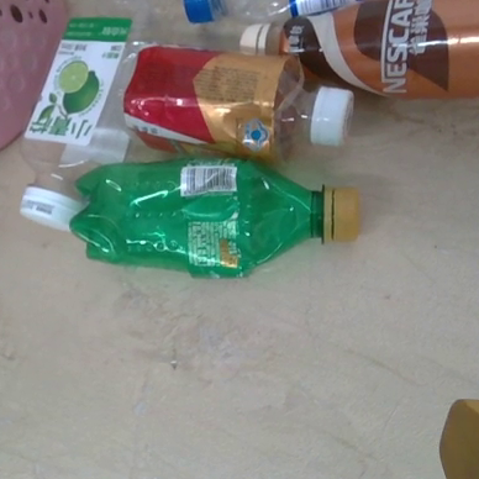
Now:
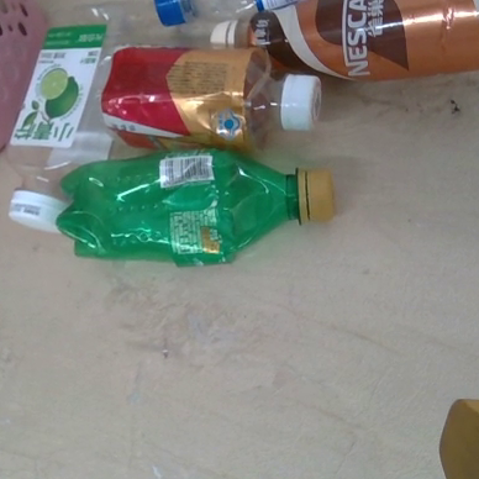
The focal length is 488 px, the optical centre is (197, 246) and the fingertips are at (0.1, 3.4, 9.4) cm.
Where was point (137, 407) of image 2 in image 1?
[142, 418]
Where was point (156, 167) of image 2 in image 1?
[177, 174]
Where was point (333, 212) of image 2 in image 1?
[358, 233]
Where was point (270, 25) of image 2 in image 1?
[305, 32]
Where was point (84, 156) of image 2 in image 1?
[101, 154]
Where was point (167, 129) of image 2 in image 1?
[190, 134]
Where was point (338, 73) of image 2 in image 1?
[373, 88]
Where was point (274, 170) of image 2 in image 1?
[300, 186]
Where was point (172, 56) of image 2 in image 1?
[200, 59]
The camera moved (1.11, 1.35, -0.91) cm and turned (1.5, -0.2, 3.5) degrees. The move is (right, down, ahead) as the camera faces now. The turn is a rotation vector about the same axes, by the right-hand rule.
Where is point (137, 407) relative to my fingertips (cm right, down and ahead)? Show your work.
Match in image 1: (142, 418)
Lens distortion: small
Corrected for the turn = (142, 418) rotated by (-1.5, 0.2, -3.5) degrees = (154, 435)
Disparity in y = 435 - 407 = 28 px
Pixels from centre = 435 - 246 = 189 px
Depth = (focal length * move down - pixels from centre * move ahead) / disparity = (488 * 1.35 - 189 * (-0.91)) / 28 = (658.8 - (-171.99)) / 28 = 830.79 / 28 = 29.7 cm
Right of the camera = (x - centre x) * depth / focal length = (137 - 197) * 29.7 / 488 = -3.7 cm
Down from the camera = (y - centre y) * depth / focal length = (407 - 246) * 29.7 / 488 = 9.8 cm
Offset = (right, down, depth) - fingertips = (-3.7, 9.8, 29.7) - (0.1, 3.4, 9.4) = (-3.8, 6.4, 20.3) cm
Is that point where the fingertips would close? no
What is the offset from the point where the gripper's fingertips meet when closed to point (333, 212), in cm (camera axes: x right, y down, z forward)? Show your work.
Match in image 1: (358, 233)
Lens distortion: small
Corrected for the turn = (358, 233) rotated by (-1.5, 0.2, -3.5) degrees = (359, 236)
Disparity in x = 359 - 333 = 26 px
Pixels from centre = 359 - 197 = 162 px
Depth = (focal length * move right - pixels from centre * move ahead) / disparity = (488 * 1.11 - 162 * (-0.91)) / 26 = (541.68 - (-147.42)) / 26 = 689.1 / 26 = 26.5 cm
Right of the camera = (x - centre x) * depth / focal length = (333 - 197) * 26.5 / 488 = 7.4 cm
Down from the camera = (y - centre y) * depth / focal length = (212 - 246) * 26.5 / 488 = -1.8 cm
Offset = (right, down, depth) - fingertips = (7.4, -1.8, 26.5) - (0.1, 3.4, 9.4) = (7.3, -5.2, 17.1) cm
Is that point where the fingertips would close? no
